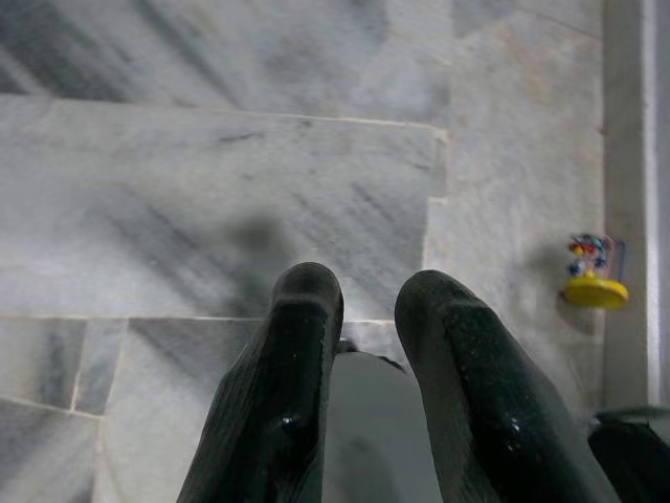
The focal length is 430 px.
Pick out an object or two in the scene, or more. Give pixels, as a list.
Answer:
- yellow toy (595, 275)

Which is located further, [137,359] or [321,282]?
[137,359]

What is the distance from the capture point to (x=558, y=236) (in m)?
0.715

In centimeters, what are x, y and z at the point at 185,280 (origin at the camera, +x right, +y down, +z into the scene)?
(-22.4, 3.9, 62.0)

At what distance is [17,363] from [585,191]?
36.08 inches

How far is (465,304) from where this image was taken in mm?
75

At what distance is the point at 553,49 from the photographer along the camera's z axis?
0.769 metres

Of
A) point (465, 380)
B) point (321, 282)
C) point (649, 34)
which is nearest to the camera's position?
point (465, 380)

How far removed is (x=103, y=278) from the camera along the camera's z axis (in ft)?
1.986

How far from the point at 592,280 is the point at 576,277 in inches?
2.82

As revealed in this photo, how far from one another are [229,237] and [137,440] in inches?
12.14

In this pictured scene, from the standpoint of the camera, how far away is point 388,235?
0.671m

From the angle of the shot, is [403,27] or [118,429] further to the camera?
[403,27]

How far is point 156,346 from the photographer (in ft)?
1.971

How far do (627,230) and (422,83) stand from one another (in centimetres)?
40.9

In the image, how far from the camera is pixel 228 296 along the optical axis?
2.055ft

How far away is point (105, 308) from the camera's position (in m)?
0.602

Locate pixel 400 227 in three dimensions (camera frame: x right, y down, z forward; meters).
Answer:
(0.096, -0.040, 0.675)
